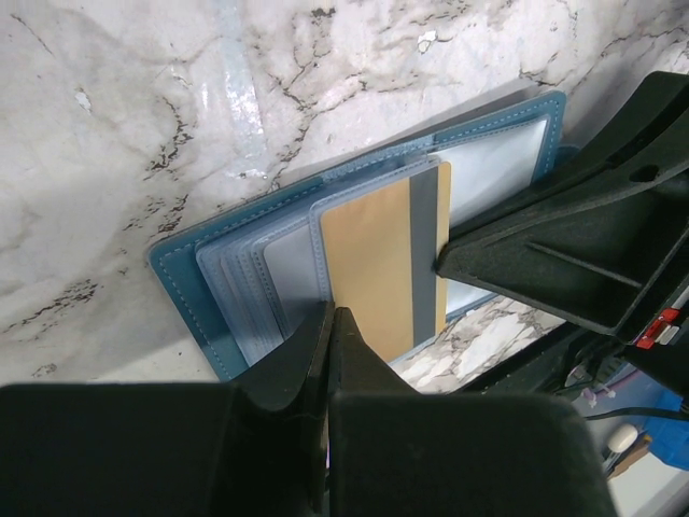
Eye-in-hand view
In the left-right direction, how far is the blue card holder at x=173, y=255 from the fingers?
left 4.5 cm

